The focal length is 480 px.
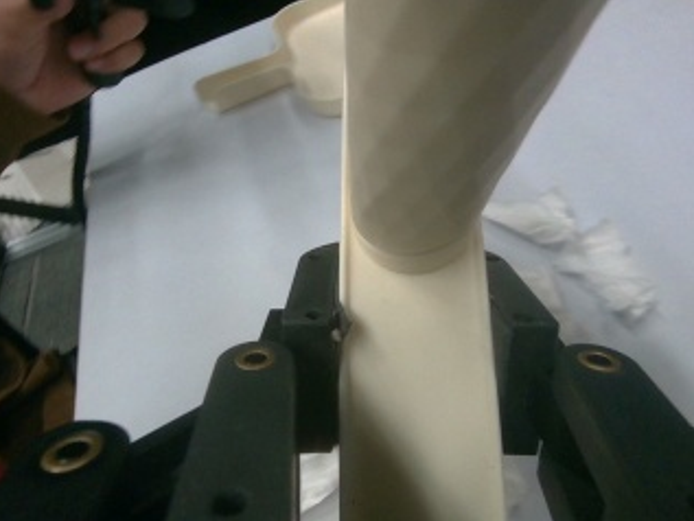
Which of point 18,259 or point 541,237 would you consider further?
point 18,259

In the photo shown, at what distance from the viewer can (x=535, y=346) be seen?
0.258 feet

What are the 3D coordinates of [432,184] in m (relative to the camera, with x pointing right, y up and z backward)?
(0.011, 0.010, -0.063)

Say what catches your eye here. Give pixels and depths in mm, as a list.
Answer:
- handle (419, 360): 82 mm

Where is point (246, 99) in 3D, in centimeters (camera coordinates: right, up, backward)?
(-8.6, 13.8, -40.7)

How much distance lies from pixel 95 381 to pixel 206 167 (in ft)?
0.575

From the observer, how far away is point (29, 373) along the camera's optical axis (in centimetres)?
36.4

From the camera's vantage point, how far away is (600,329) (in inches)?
8.83

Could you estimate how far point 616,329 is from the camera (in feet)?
0.730

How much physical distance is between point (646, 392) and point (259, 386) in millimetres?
53

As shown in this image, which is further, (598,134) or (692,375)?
(598,134)

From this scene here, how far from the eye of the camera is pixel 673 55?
31.4 cm

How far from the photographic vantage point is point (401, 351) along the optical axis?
0.083m

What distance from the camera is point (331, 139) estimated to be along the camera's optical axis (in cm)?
35.4

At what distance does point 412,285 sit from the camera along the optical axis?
0.088m

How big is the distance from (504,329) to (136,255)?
1.011ft

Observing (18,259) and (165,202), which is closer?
(165,202)

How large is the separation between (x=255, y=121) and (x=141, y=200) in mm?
110
